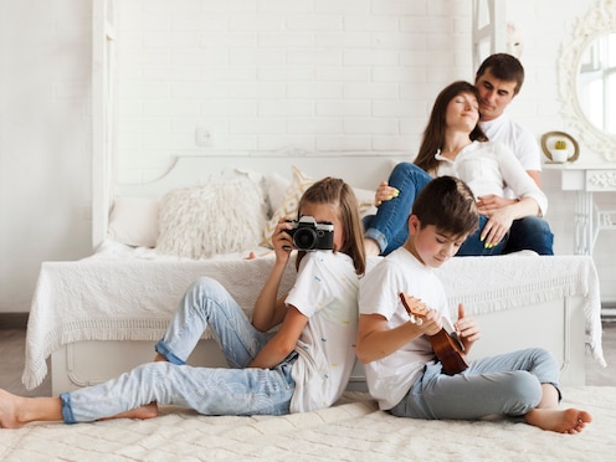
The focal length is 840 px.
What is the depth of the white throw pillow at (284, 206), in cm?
355.7
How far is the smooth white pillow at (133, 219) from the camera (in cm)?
366.0
